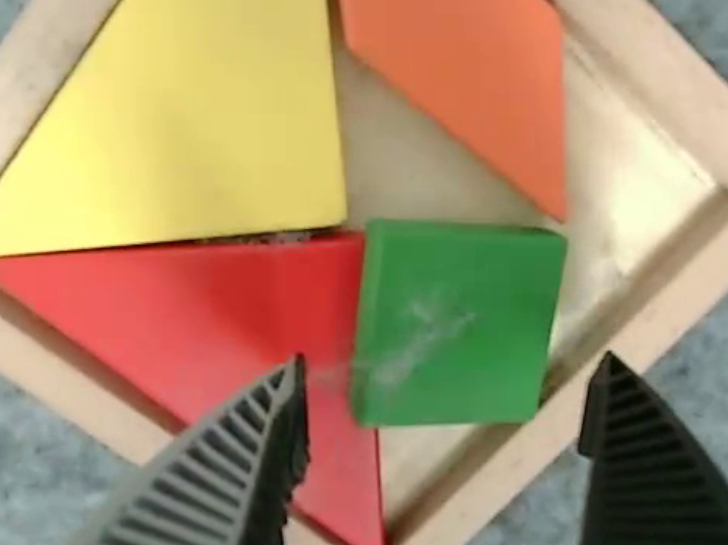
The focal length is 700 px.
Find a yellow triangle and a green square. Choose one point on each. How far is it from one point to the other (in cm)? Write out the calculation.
Yellow triangle: at (184, 101), depth ≈ 11.7 cm
Green square: at (455, 323), depth ≈ 12.4 cm
Offset across the image ≈ 5.9 cm
Depth offset = 12.4 - 11.7 = 0.7 cm
Total distance = √(offset across the image² + depth offset²) = √(5.9² + 0.7²) = 5.9 cm
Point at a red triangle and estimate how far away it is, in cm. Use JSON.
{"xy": [184, 323], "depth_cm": 13.0}
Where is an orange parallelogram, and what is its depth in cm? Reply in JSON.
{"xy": [455, 49], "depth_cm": 11.4}
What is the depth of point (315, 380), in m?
0.134
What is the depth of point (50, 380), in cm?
13.3
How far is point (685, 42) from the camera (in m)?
0.113
